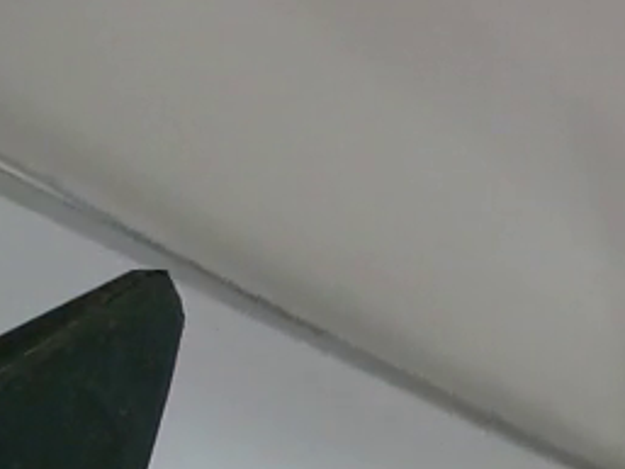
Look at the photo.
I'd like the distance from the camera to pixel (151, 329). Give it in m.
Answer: Depth: 0.148 meters.
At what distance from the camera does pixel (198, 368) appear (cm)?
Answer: I'd say 66.9 centimeters.
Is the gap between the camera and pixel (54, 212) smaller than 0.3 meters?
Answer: No
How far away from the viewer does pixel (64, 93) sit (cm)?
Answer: Approximately 58.9 centimeters.
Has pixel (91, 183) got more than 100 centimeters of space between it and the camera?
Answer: No
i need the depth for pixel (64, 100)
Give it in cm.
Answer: Around 59.3 centimeters.
